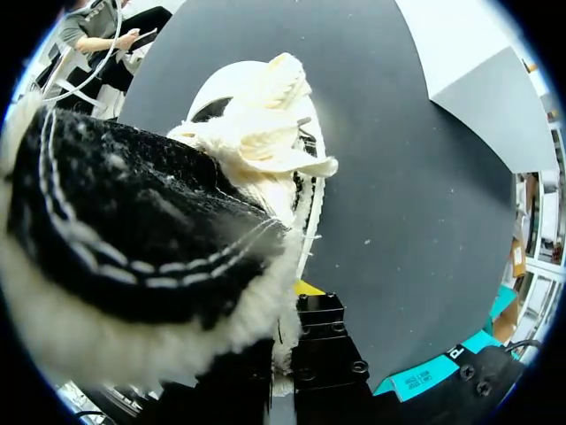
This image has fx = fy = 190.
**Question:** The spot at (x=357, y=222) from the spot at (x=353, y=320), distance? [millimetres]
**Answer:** ~95 mm

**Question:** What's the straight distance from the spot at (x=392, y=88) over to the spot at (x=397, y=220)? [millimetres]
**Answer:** ~133 mm

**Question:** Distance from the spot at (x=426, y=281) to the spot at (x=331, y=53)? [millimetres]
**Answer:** ~255 mm

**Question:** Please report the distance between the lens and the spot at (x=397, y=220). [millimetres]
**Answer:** ~143 mm

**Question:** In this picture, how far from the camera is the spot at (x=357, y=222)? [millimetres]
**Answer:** ~143 mm

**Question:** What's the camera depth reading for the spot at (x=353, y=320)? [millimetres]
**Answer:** ~147 mm

